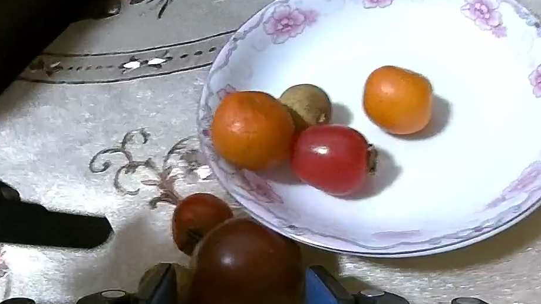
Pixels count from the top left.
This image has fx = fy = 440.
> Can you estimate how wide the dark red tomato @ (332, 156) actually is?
3.3 cm
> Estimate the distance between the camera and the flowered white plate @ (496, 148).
17.2 cm
